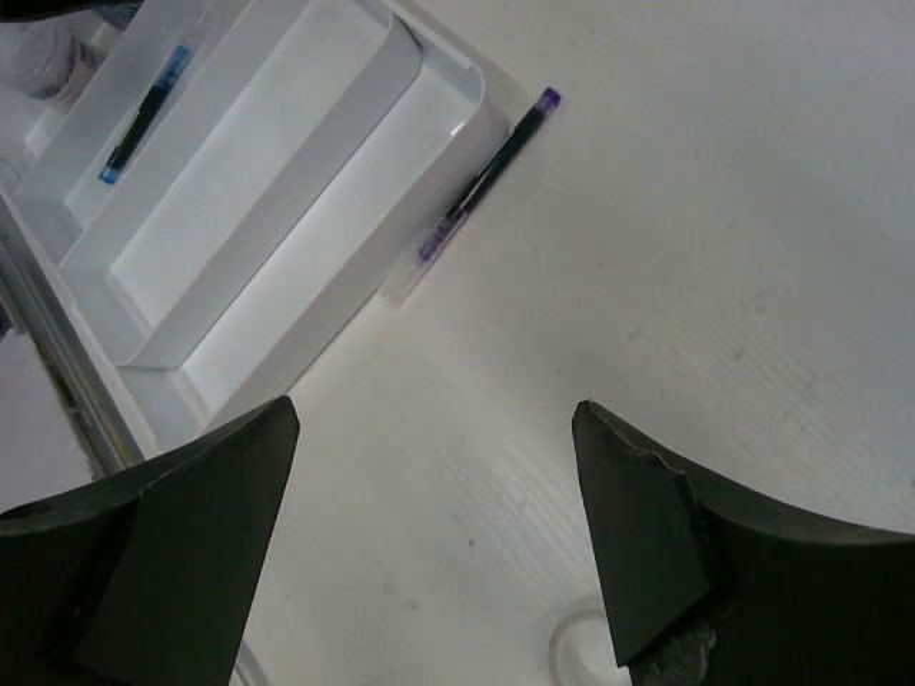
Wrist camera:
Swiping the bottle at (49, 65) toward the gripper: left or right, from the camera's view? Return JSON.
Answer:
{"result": "right"}
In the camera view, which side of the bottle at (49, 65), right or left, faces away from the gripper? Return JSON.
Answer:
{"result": "left"}
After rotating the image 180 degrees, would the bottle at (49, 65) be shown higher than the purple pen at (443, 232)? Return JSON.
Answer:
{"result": "no"}
